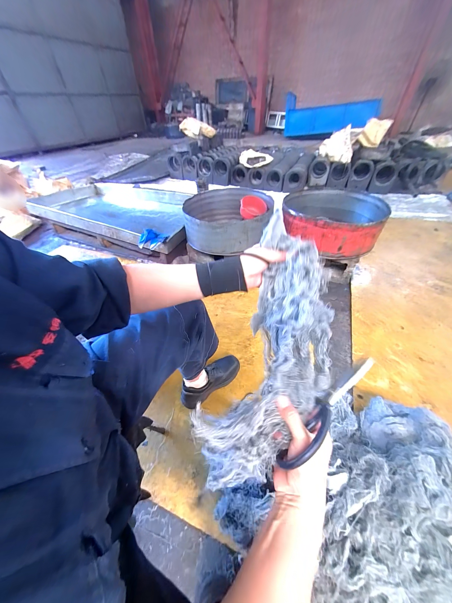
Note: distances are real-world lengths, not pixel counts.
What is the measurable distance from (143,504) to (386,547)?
608 mm

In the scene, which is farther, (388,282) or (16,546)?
(388,282)

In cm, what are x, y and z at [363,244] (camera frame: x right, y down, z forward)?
(68.7, -28.7, 105.2)

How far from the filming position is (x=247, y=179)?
2.39 meters

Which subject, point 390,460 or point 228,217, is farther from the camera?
point 228,217

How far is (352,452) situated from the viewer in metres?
0.59

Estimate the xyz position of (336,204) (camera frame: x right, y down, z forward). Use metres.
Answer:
(0.693, -0.609, 1.310)

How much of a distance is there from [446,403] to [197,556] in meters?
0.95

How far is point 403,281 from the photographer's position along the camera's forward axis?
1213 mm

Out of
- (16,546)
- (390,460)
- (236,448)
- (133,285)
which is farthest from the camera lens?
(390,460)

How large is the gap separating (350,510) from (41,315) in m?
0.69

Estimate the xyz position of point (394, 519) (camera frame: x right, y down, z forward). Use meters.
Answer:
(0.373, 0.482, 0.465)

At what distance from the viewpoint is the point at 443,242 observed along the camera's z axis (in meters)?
1.47

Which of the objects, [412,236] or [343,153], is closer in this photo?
[412,236]

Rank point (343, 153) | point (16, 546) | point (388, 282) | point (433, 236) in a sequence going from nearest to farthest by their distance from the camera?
point (16, 546) < point (388, 282) < point (433, 236) < point (343, 153)

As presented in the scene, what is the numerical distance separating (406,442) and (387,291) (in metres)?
0.82

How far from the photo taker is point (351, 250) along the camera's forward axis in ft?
3.52

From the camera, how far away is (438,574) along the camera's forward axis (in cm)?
44.2

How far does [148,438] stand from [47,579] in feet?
2.18

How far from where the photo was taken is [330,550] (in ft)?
1.45

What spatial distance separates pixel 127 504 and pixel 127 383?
7.40 inches

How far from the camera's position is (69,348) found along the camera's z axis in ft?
0.81

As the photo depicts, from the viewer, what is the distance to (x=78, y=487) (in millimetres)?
207
